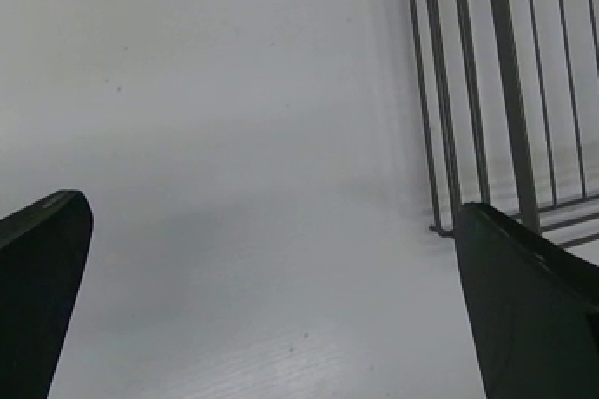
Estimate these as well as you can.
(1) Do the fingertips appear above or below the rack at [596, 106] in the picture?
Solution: below
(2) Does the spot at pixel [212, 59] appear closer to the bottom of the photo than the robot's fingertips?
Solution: no
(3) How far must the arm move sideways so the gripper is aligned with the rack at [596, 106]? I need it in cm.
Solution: right by 22.5
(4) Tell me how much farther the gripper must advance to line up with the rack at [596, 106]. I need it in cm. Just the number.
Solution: 25.5
